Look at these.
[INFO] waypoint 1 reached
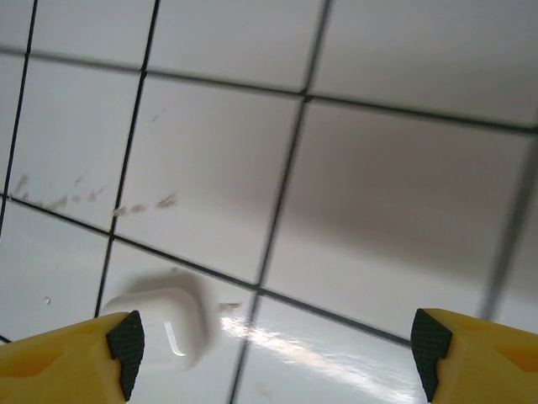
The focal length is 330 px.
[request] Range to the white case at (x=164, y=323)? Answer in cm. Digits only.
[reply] 18.7
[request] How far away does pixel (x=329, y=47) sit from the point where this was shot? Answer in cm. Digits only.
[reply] 15.8
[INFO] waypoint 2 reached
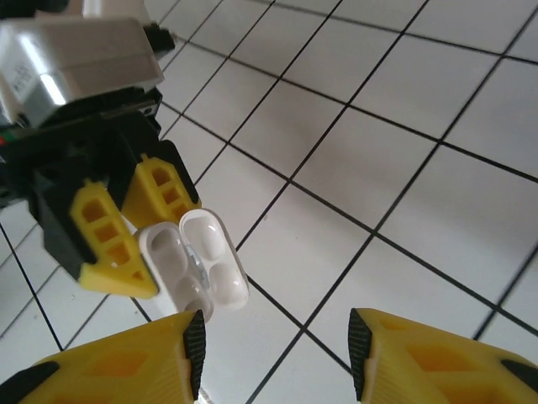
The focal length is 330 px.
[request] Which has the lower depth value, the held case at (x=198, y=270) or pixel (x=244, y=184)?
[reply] held case at (x=198, y=270)
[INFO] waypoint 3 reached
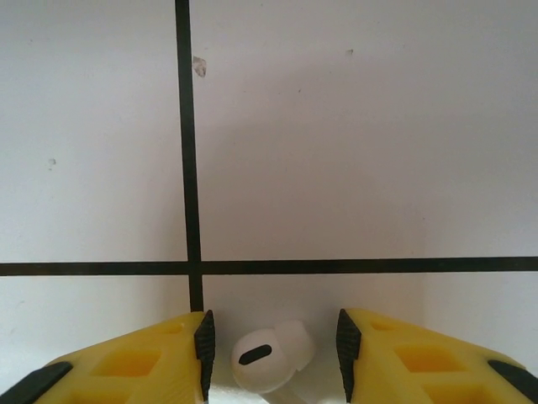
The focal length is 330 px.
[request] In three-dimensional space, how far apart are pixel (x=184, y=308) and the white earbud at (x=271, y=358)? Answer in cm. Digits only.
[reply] 2.9
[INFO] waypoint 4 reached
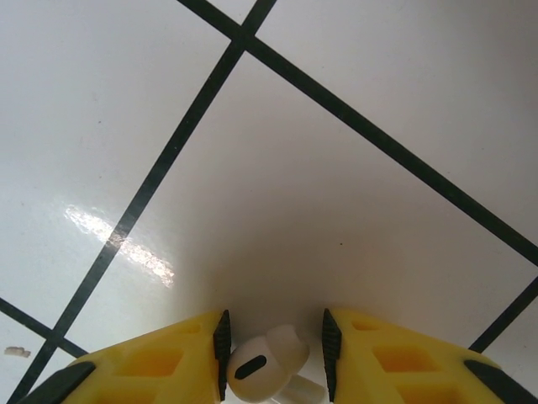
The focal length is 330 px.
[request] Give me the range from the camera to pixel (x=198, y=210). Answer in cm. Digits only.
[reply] 8.9
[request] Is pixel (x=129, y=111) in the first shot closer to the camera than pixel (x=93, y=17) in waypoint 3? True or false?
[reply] false
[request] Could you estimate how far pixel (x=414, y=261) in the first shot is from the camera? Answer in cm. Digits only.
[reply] 14.7
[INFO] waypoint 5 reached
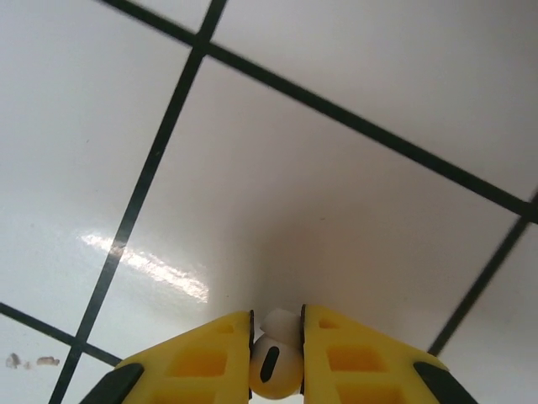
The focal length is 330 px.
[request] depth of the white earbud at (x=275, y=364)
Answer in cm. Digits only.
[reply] 8.1
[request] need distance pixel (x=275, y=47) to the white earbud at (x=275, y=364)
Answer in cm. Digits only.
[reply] 8.0
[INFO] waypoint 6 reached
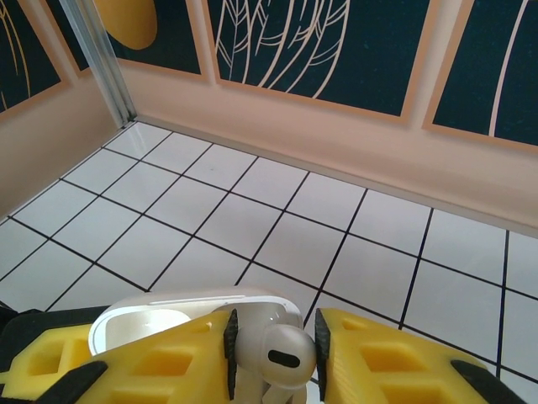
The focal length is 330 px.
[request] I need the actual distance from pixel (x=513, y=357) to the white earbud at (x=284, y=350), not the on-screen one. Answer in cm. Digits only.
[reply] 38.7
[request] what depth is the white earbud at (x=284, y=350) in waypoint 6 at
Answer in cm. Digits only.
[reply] 8.5
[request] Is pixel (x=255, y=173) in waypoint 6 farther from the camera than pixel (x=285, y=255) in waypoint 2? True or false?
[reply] true
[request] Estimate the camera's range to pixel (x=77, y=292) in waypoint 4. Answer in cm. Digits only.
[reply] 9.5
